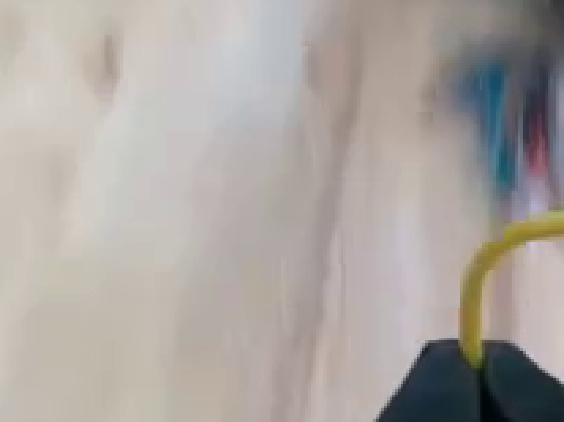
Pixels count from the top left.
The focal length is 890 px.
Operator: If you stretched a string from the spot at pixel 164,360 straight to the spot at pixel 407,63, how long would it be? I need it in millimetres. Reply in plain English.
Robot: I'd say 259 millimetres.
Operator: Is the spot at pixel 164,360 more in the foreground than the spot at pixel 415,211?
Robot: yes
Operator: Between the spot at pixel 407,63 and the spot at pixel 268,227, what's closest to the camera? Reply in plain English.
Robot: That's the spot at pixel 268,227.
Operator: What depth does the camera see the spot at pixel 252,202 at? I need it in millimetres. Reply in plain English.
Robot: About 449 millimetres.
